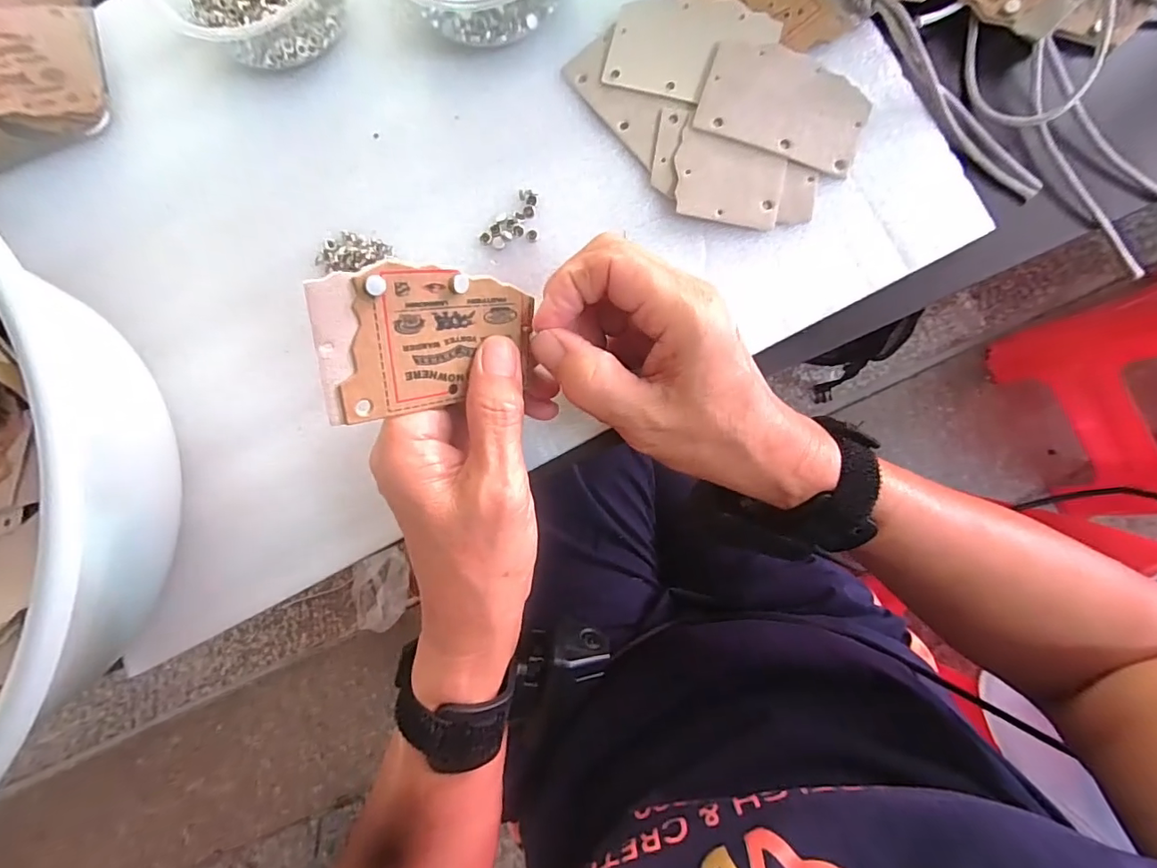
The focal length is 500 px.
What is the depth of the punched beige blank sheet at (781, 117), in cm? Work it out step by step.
Edges: (706, 76), (861, 130)
Real size ≈ 8.5 cm
Apparent size = √((861 - 706)² + (130 - 76)²) = 164 px
Distance = focal length · real size / apparent size = 500 · 8.5 / 164 = 25.9 cm
